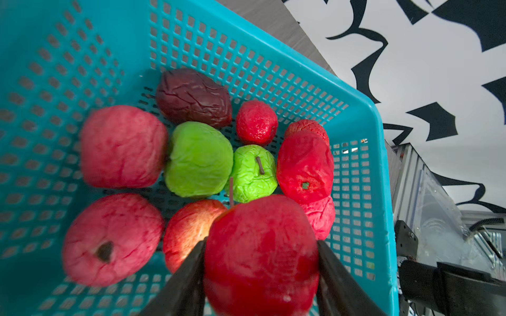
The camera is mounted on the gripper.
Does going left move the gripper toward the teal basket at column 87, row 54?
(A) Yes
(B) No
(A)
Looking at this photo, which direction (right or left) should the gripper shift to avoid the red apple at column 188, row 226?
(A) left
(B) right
(B)
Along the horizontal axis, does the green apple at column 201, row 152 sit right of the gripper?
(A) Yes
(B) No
(B)
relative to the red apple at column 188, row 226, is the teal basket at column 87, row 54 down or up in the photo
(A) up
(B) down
(A)
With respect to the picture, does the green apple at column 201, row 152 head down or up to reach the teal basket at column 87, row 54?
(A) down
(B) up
(B)
